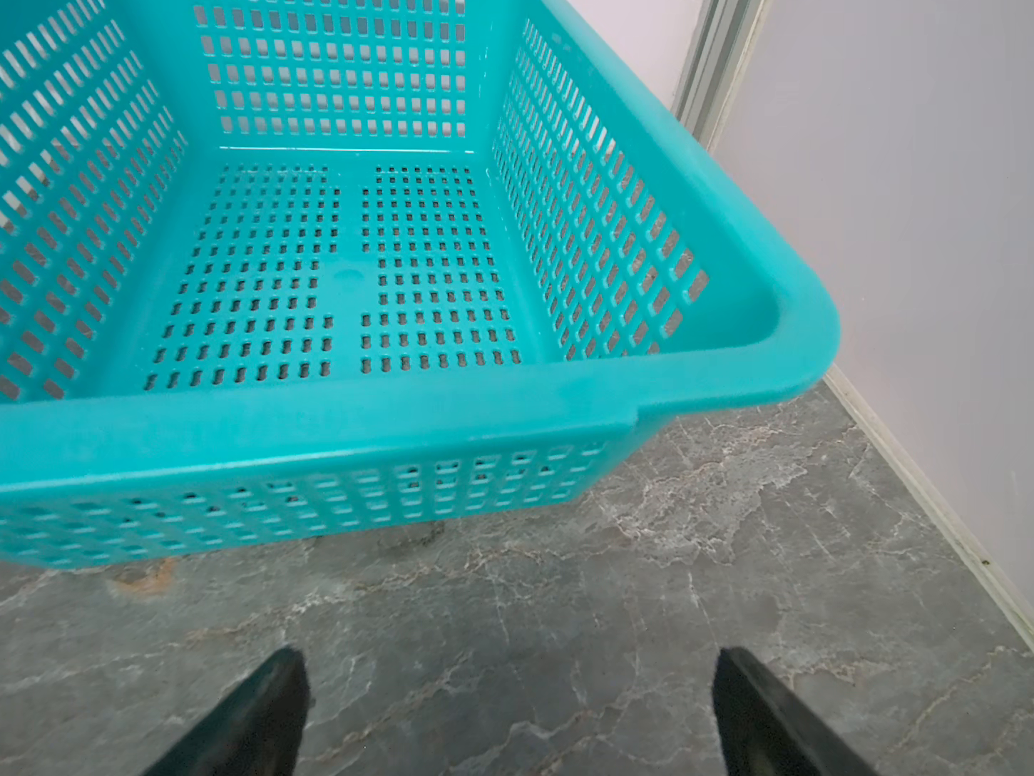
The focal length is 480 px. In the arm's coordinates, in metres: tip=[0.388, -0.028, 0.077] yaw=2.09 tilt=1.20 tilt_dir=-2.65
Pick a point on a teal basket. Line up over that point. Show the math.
Teal basket: pixel (261, 434)
Where the gripper would land: (489, 740)
Gap right in the image ~ -0.041 m
Gap up in the image ~ 0.022 m
Image right, in the arm's axes = (cos(yaw), sin(yaw)) = (cos(2.09), sin(2.09)) = (-0.496, 0.868)
Image up, in the arm's axes = (-sin(yaw), cos(yaw)) = (-0.868, -0.496)
Move = gap right * image right + gap up * image up = -0.041 * (-0.496, 0.868) + 0.022 * (-0.868, -0.496) = (0.001, -0.046) m
New position = tip + move = (0.388, -0.028) + (0.001, -0.046) = (0.389, -0.074) m
Distance to move = sqrt(0.001**2 + (-0.046)**2) = 0.046 m
Lined up before moving (within 0.02 m)? 0.046 >= 0.02, so no
